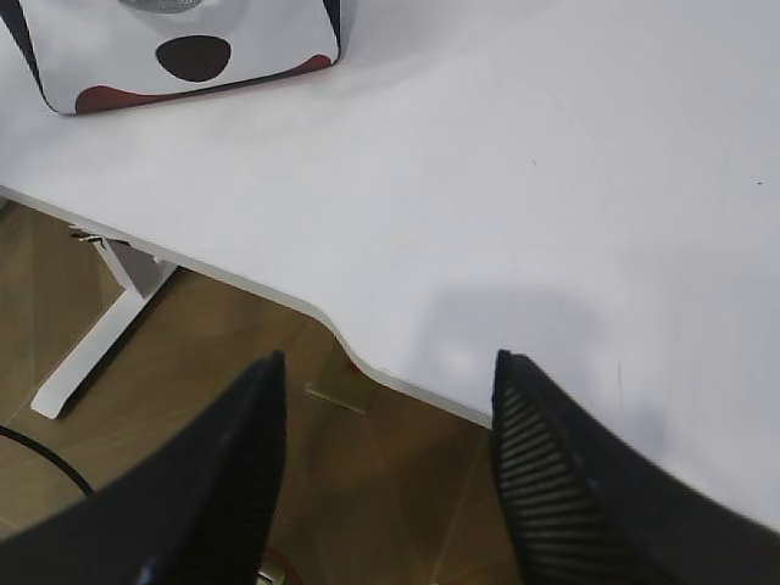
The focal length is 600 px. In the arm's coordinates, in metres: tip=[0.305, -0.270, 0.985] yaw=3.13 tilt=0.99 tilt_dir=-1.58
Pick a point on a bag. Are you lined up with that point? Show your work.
Bag: pixel (99, 55)
Spot straight below the gripper: (386, 545)
Error right in the image ≈ -0.206 m
Error up in the image ≈ 0.332 m
Image right, in the arm's axes = (cos(yaw), sin(yaw)) = (cos(3.13), sin(3.13)) = (-1.000, 0.012)
Image up, in the arm's axes = (-sin(yaw), cos(yaw)) = (-0.012, -1.000)
Move = error right × image right + error up × image up = -0.206 × (-1.000, 0.012) + 0.332 × (-0.012, -1.000) = (0.202, -0.334) m
Goal = tip + move = (0.305, -0.270) + (0.202, -0.334) = (0.507, -0.604) m
Distance to move = √(0.202² + (-0.334)²) = 0.390 m
Lined up (within 0.02 m)? 0.390 ≥ 0.02, so no
